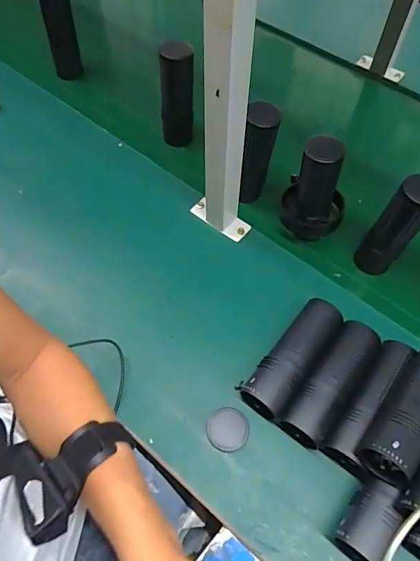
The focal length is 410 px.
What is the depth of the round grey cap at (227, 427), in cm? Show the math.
Opposite edges: (227, 406), (227, 452)
Actual size ~ 5.7 cm
Size in the image = 452 - 406 = 46 px
Depth = focal length * actual size / size in the image = 410 * 5.7 / 46 = 50.8 cm
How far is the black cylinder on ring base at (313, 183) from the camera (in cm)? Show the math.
Opposite edges: (319, 135), (309, 240)
Actual size ~ 15.7 cm
Size in the image = sqrt((319 - 309)**2 + (240 - 135)**2) = 105 px
Depth = focal length * actual size / size in the image = 410 * 15.7 / 105 = 61.3 cm
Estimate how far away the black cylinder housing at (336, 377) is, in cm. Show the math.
Opposite edges: (366, 325), (295, 439)
Actual size ~ 16.9 cm
Size in the image = sqrt((366 - 295)**2 + (439 - 325)**2) = 134 px
Depth = focal length * actual size / size in the image = 410 * 16.9 / 134 = 51.7 cm
